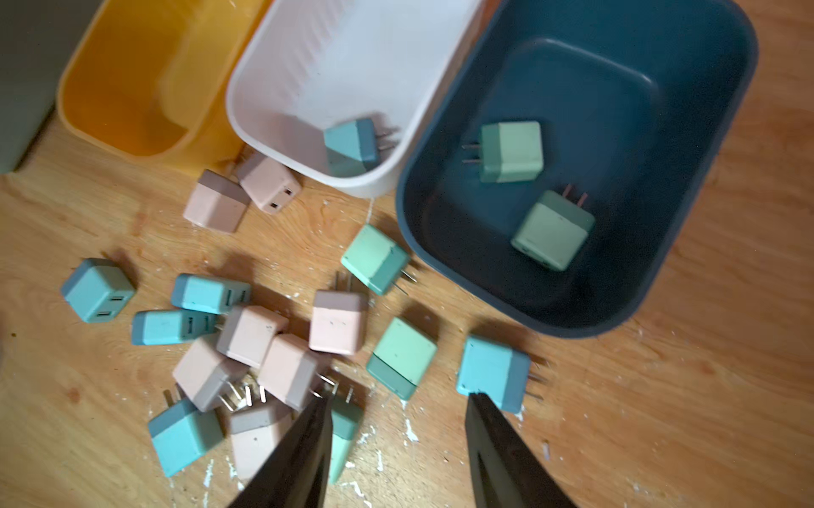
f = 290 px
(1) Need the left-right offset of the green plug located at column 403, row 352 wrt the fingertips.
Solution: Right 0.3 centimetres
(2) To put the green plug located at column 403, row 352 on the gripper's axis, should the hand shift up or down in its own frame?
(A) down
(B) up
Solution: (A) down
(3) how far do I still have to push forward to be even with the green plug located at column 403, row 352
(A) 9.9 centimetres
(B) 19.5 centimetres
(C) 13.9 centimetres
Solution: (A) 9.9 centimetres
